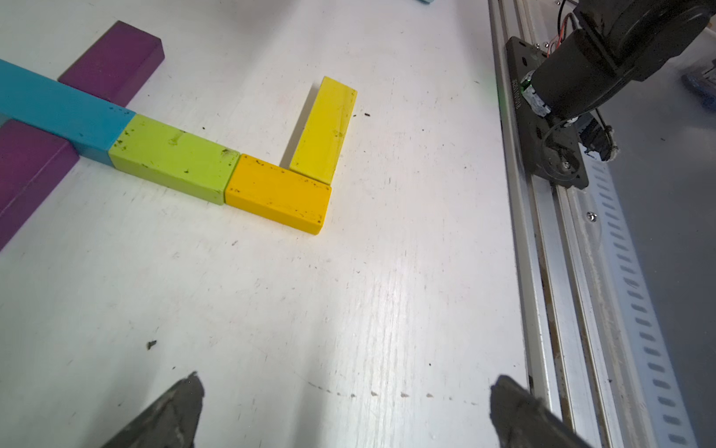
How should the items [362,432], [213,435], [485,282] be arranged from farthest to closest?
[485,282], [362,432], [213,435]

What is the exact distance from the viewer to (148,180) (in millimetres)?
165

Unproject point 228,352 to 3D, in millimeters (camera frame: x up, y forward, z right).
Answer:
(-61, 147, -65)

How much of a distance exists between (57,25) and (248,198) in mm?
175

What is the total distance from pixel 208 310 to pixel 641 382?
0.308 m

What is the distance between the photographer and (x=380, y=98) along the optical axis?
10.38 inches

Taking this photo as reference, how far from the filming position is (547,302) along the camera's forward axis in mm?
238

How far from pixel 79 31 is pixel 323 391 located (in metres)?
0.267

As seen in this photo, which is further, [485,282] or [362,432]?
[485,282]

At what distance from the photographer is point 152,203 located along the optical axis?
0.533 ft

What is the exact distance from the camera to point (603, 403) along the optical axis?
0.214m

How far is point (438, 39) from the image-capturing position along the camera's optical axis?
33.8cm

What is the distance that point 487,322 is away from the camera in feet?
0.686

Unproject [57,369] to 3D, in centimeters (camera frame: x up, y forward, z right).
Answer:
(-5.9, 12.2, -13.0)

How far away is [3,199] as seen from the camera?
0.127 m

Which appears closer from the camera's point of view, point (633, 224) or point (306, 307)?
point (306, 307)

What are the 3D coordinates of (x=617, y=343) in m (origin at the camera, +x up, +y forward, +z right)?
(-0.087, 0.240, 0.202)

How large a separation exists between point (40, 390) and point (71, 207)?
80 mm

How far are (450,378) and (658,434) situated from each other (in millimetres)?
165

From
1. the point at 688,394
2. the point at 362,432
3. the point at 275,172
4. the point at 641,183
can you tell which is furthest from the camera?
the point at 641,183

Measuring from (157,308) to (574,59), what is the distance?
0.382 m

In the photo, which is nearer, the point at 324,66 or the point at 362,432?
the point at 362,432

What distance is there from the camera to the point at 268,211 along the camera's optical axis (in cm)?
17.2
